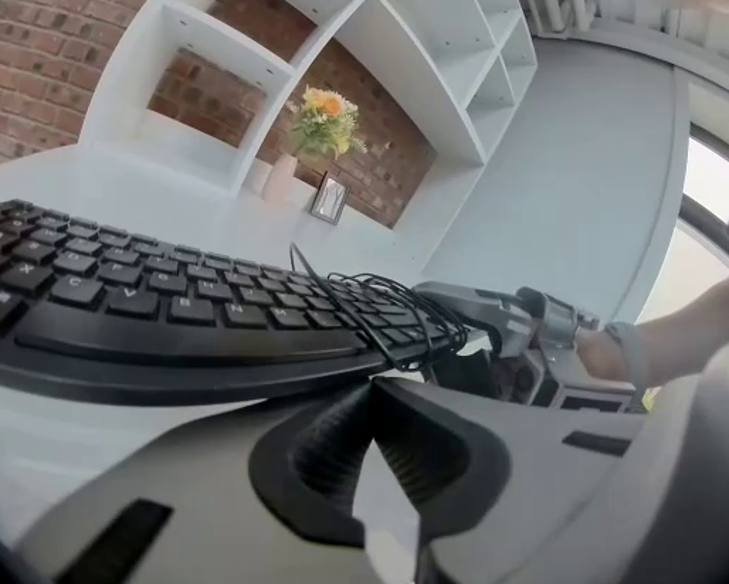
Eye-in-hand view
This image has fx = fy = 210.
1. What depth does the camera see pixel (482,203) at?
93.3cm
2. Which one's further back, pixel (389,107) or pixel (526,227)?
pixel (526,227)
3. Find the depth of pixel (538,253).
75.0cm
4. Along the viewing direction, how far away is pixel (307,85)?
46.6cm
